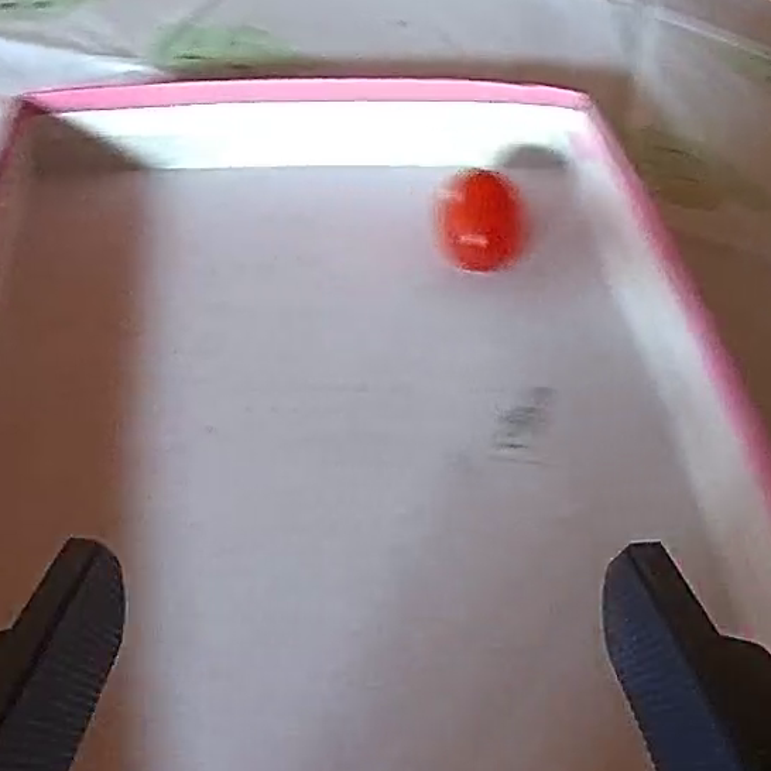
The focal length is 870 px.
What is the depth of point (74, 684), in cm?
9.2
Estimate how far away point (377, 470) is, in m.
0.205
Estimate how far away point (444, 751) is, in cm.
16.1
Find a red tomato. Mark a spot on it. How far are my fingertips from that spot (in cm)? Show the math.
Where the fingertips would meet: pixel (357, 545), depth: about 13.1 cm
Red tomato: pixel (480, 212), depth: about 24.3 cm
Forward = object depth - fingertip depth = 24.3 - 13.1 = 11.2 cm
Right of the fingertips: about 3.5 cm
Down from the fingertips: about -6.5 cm
Distance = sqrt(forward^2 + right^2 + down^2) = sqrt(11.2^2 + 3.5^2 + (-6.5)^2) = 13.4 cm
